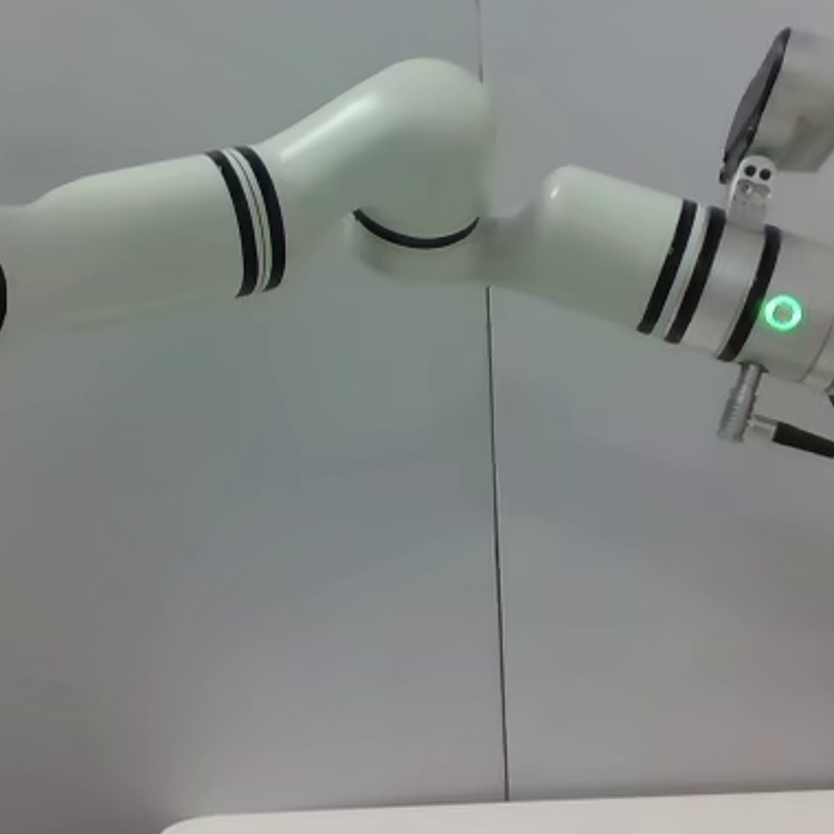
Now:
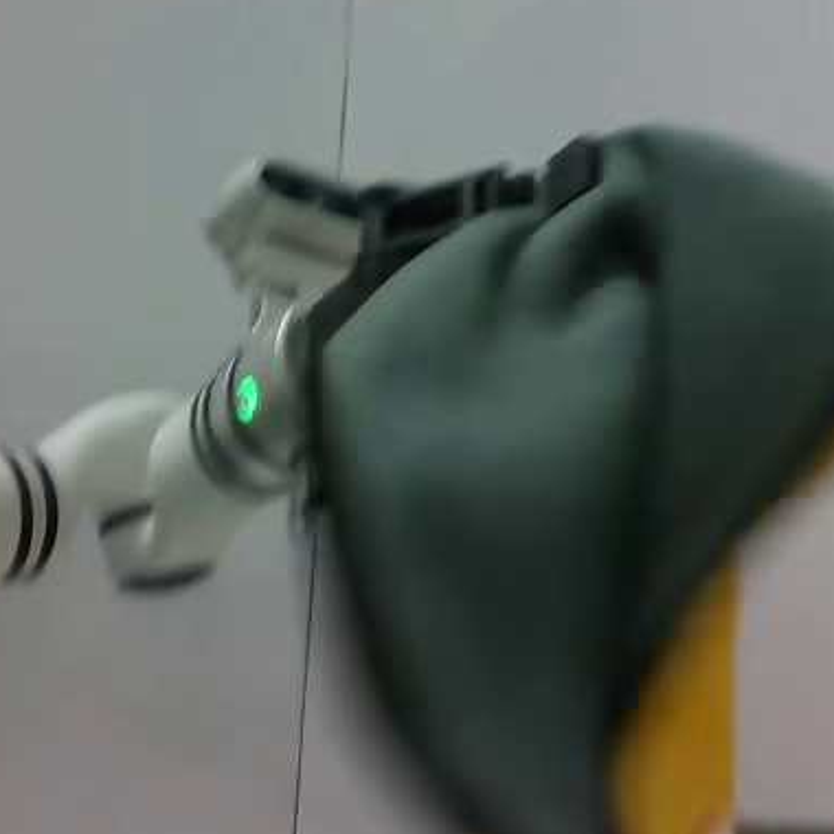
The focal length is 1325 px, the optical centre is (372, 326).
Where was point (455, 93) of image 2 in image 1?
out of view
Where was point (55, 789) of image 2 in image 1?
[257, 522]
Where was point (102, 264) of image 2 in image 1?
[229, 5]
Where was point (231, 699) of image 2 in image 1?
[414, 427]
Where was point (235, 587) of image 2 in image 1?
[405, 320]
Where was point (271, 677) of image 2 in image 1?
[450, 403]
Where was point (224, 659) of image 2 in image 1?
[403, 390]
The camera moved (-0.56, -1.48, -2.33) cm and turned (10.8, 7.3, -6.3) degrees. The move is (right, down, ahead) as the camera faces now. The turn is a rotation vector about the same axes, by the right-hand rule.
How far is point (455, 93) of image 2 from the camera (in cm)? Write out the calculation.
Match in image 1: out of view, so can't triangulate
Depth: about 83.9 cm
